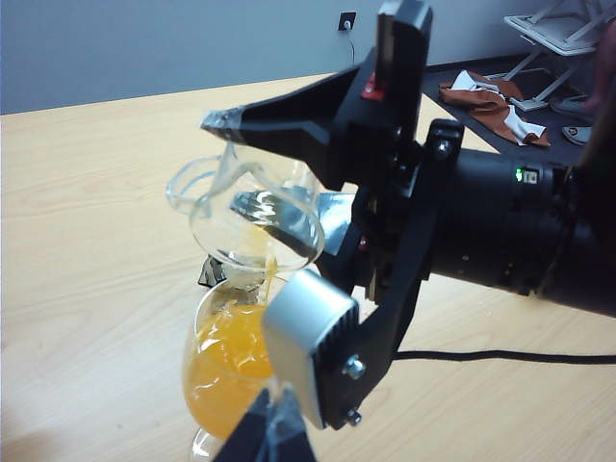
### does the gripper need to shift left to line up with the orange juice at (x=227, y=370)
Yes

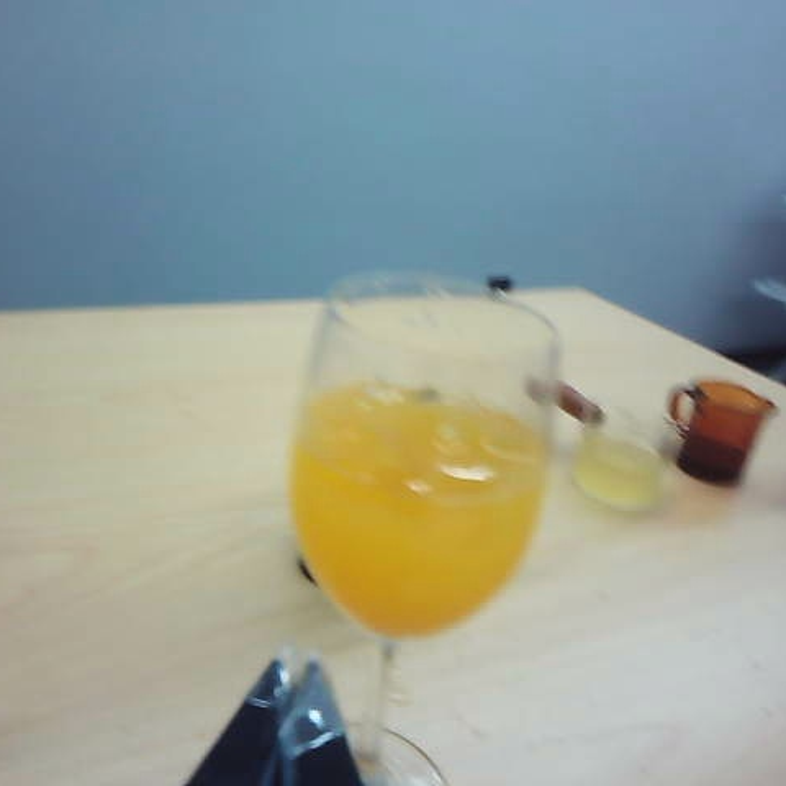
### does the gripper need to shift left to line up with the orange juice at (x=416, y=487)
No

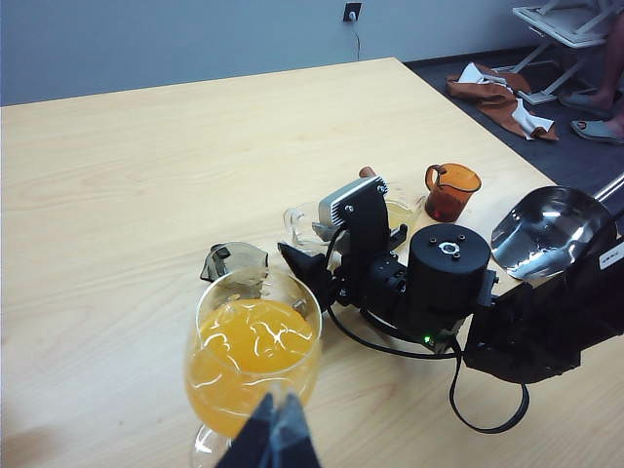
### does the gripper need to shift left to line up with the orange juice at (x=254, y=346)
Yes

